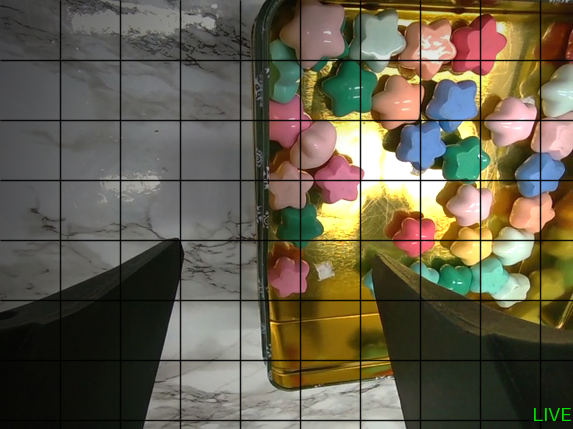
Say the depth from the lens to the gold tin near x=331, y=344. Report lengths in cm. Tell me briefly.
19.8 centimeters.

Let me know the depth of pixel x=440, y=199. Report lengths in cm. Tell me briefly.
I'd estimate 19.4 centimeters.

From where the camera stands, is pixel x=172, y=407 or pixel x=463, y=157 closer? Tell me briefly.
That would be pixel x=463, y=157.

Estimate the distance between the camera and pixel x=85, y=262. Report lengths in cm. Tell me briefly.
Estimated at 18.5 centimeters.

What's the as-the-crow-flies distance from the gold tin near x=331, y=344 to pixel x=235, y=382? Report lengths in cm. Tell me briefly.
Around 8.4 centimeters.

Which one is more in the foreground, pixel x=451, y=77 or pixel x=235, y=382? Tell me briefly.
Looks like pixel x=451, y=77.

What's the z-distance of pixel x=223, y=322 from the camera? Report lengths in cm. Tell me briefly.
Close to 21.5 centimeters.

